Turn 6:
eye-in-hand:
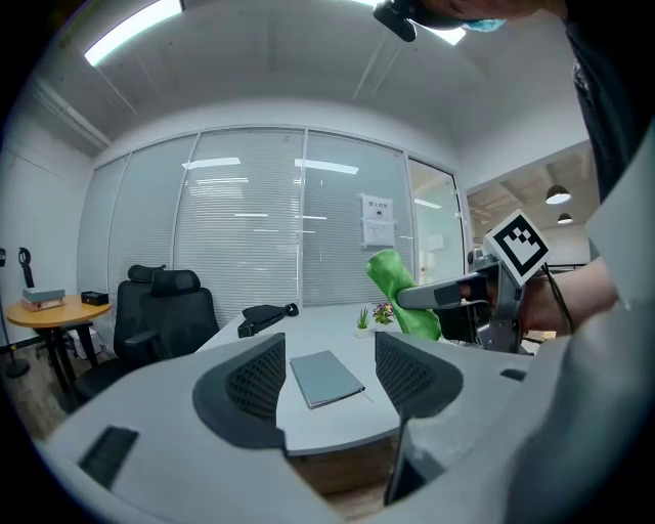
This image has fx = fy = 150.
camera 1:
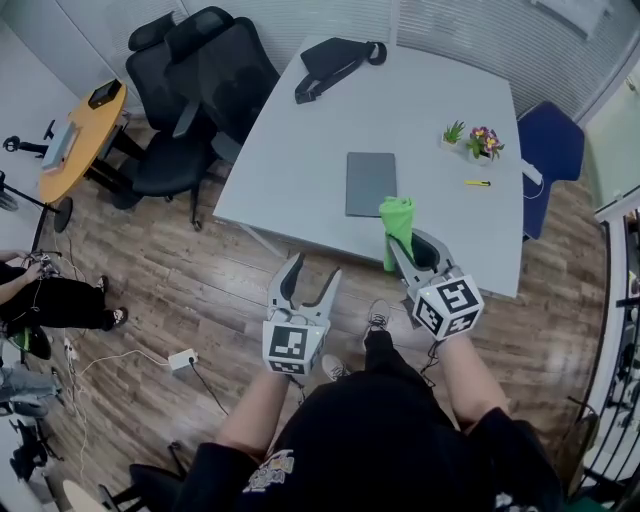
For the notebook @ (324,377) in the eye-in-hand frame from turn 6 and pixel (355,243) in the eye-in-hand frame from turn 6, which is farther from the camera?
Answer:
pixel (355,243) in the eye-in-hand frame from turn 6
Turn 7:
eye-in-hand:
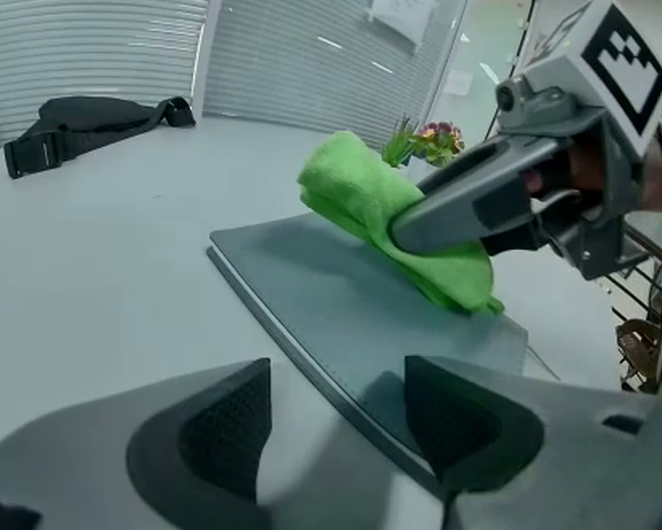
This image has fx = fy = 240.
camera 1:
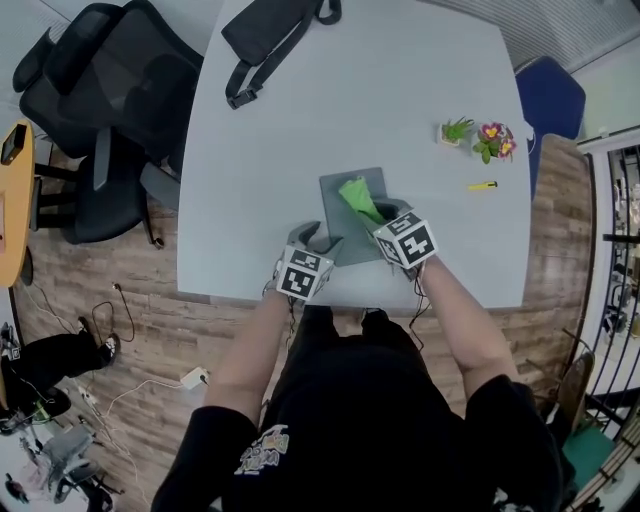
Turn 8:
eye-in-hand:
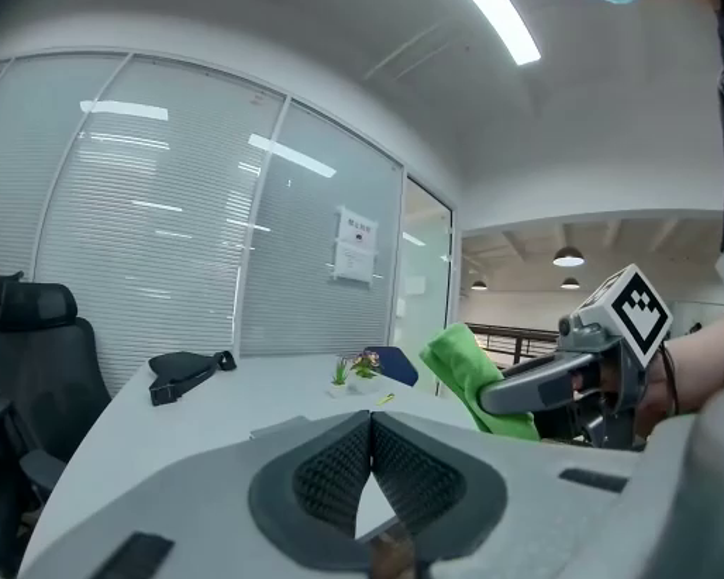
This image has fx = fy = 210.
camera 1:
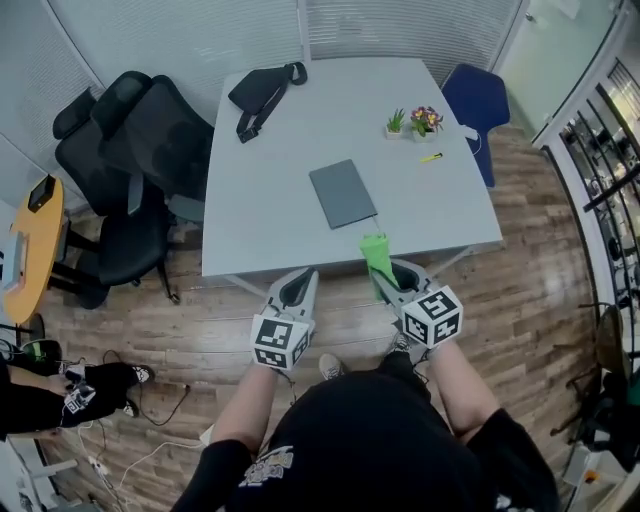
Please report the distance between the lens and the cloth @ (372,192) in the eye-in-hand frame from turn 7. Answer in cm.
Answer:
12.8
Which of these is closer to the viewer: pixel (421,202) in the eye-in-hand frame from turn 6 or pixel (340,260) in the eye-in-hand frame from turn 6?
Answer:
pixel (340,260) in the eye-in-hand frame from turn 6
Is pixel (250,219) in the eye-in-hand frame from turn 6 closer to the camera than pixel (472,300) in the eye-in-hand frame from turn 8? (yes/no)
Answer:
yes
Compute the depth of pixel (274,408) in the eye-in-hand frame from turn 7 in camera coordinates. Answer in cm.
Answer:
10.0
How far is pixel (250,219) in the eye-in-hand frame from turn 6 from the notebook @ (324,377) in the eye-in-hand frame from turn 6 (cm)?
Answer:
113.6
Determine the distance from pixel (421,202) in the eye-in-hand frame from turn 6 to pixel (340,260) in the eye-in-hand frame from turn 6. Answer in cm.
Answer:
121.6
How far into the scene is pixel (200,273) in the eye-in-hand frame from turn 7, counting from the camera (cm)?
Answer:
15.1
